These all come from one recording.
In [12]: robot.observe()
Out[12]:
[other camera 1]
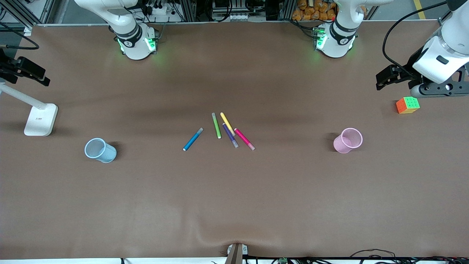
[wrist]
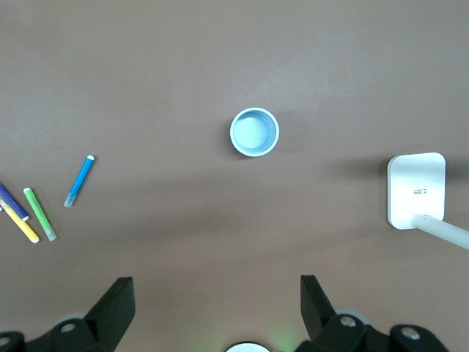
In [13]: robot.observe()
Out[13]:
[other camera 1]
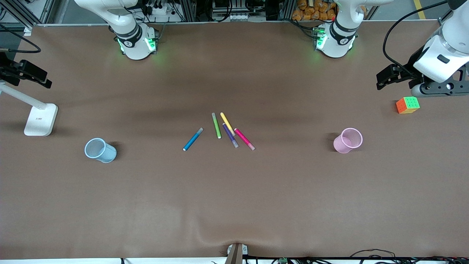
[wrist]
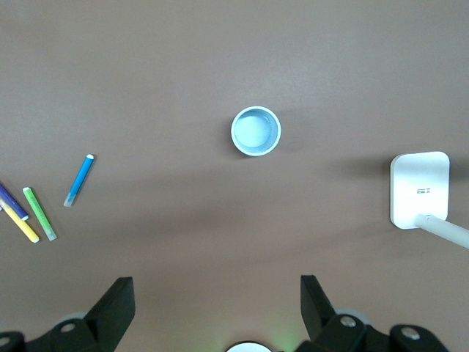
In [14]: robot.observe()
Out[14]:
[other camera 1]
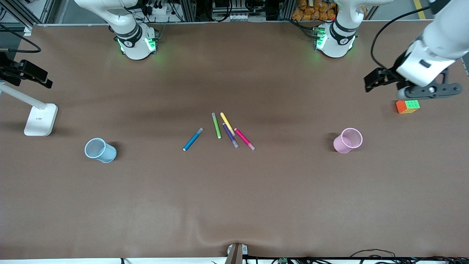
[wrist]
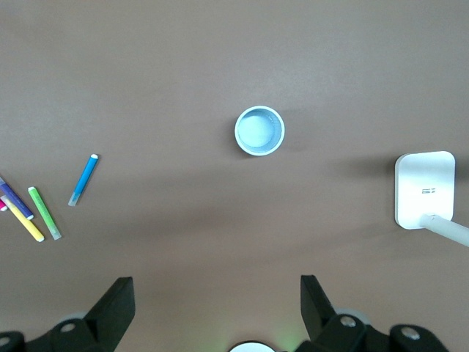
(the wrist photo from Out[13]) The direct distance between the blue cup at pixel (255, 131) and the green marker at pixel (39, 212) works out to 52 cm.
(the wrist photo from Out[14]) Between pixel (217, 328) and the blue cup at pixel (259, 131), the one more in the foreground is the blue cup at pixel (259, 131).
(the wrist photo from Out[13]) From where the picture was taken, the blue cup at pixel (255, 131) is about 61 cm away.
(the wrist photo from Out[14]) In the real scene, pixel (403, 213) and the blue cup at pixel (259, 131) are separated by 36 cm, point to point.
